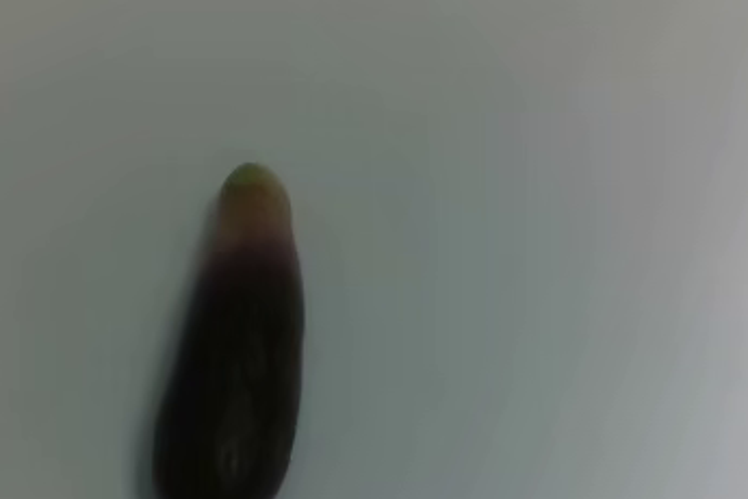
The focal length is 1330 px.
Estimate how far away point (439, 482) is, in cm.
42.6
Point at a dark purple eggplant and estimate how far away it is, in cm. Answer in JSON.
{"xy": [230, 408], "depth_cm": 40.5}
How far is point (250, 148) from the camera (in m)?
0.516
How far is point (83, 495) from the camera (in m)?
0.428
